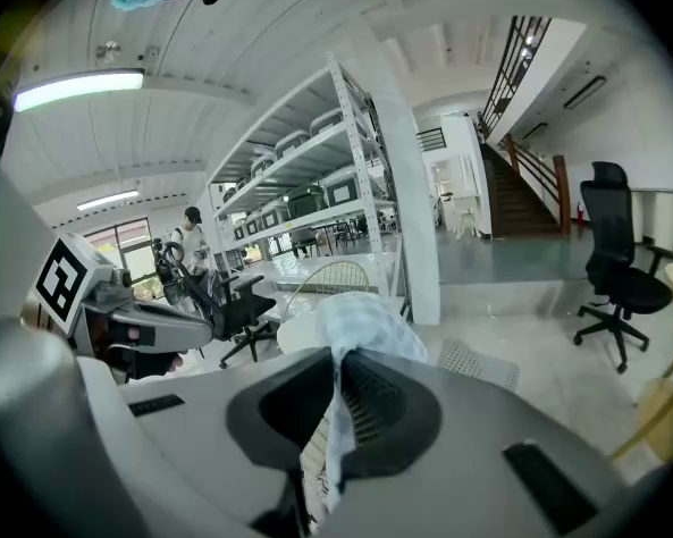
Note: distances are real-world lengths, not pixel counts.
The point at (449,344) is how far from the point at (465,174)?
~11ft.

Estimate, in the real 3D scene, the distance from the point at (471,358) to the point at (216,181).
~10ft.

Say the depth of the point at (288,268).
~5ft.

Please report the distance between the lens and the point at (401,187).
~4ft.

closest to cam between the point at (449,344) and the point at (293,271)?
The point at (449,344).

How far from the camera would you say the point at (465,174) is?
~9ft.

Would the point at (216,181) be farther from the viewpoint than the point at (471,358)?
Yes.

How far apart are the point at (288,268) and the point at (401,187) in real space, point to point?
~4ft.

